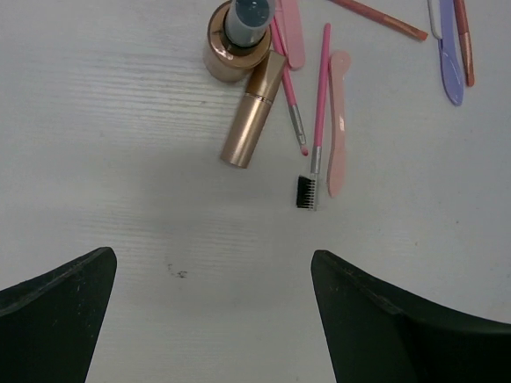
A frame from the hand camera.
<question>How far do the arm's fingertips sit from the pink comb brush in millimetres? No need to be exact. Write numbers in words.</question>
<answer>One hundred fifty-five millimetres</answer>
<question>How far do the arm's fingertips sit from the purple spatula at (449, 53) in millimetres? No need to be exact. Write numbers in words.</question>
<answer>Two hundred forty-two millimetres</answer>
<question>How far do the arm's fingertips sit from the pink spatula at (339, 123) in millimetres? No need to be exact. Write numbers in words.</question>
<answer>One hundred sixty-two millimetres</answer>
